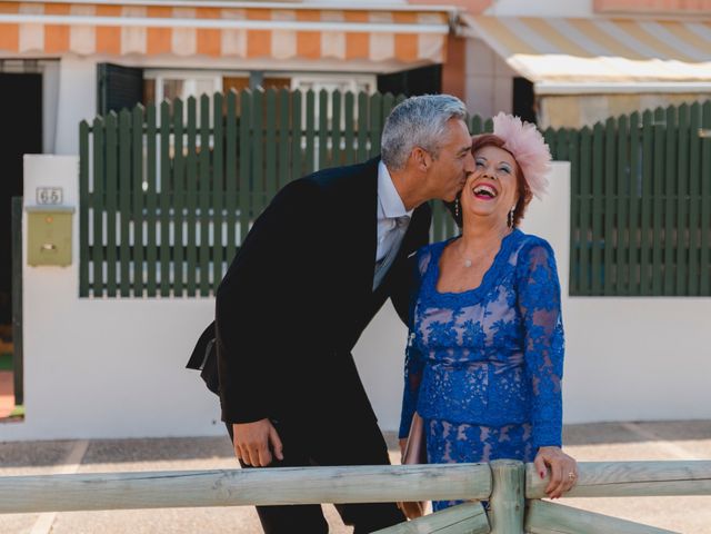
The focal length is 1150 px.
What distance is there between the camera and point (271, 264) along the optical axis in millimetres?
3691

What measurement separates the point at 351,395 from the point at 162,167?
4481 mm

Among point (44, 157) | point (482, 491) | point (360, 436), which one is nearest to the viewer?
point (482, 491)

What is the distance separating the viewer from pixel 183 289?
27.1ft

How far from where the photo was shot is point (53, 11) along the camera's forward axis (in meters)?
11.2

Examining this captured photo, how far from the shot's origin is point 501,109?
1279cm

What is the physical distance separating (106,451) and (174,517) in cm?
169

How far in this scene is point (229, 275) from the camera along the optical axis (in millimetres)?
3709

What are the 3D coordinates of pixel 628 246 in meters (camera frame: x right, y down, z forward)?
(2.10, -0.16, 8.89)

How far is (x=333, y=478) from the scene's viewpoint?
3.37 m

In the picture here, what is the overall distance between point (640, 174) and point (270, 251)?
5812 millimetres

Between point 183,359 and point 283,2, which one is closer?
point 183,359

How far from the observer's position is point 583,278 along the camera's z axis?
8.70 metres

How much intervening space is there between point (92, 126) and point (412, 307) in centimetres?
483

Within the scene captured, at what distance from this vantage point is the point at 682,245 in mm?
8875

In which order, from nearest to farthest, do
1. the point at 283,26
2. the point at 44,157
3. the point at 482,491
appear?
the point at 482,491 < the point at 44,157 < the point at 283,26

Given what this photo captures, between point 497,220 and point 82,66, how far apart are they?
910 centimetres

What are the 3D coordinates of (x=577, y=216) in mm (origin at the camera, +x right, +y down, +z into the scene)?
(1685, -384, 8766)

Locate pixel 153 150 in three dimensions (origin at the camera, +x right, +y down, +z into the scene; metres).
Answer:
(-1.44, -0.83, 8.23)

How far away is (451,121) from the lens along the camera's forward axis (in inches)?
151

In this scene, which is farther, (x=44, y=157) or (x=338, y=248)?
(x=44, y=157)

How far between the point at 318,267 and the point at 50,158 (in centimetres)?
469

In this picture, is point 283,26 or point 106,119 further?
point 283,26
